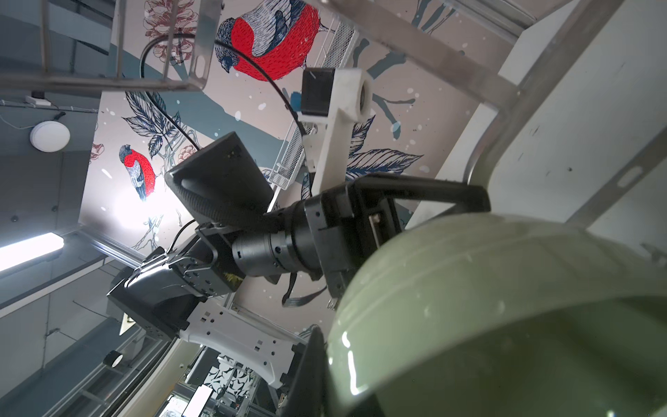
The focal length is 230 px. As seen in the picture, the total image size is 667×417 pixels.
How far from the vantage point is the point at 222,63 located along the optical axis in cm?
62.9

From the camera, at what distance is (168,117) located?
0.67m

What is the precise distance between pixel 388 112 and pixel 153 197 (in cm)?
76.1

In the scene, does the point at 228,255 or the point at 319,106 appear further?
the point at 228,255

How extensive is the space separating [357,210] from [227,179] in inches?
3.97

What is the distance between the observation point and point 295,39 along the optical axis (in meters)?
0.59

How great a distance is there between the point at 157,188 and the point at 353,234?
818 mm

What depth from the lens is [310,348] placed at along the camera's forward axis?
8.1 cm

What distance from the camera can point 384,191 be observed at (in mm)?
153

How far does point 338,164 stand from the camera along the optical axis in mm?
179

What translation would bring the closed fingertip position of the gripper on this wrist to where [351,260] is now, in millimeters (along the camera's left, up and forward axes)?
(-13, 18, 52)

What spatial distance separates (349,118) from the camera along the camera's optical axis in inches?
6.55

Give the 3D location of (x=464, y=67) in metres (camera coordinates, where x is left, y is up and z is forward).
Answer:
(-0.068, 0.067, 0.121)

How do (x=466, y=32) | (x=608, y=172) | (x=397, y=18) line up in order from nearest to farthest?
(x=397, y=18)
(x=608, y=172)
(x=466, y=32)

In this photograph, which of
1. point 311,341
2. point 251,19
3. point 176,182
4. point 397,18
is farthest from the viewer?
point 251,19

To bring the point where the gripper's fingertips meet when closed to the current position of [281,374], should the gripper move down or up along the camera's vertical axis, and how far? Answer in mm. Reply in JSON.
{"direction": "down", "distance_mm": 227}

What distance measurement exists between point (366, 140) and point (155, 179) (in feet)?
2.17

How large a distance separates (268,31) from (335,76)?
0.58 meters

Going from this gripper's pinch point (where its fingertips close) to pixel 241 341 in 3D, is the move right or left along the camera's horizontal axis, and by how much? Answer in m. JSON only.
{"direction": "left", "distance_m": 0.159}

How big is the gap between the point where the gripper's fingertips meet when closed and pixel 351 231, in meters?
0.07

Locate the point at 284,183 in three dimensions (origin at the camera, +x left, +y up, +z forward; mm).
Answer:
(132, 57, 649)

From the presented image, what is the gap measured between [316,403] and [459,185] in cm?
13.5

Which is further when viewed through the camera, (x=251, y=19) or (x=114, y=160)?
(x=114, y=160)

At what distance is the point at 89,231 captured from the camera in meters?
0.79

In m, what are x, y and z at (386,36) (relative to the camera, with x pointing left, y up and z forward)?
(-0.029, 0.084, 0.124)

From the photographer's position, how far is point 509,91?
0.12 m

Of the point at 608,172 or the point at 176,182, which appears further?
the point at 608,172
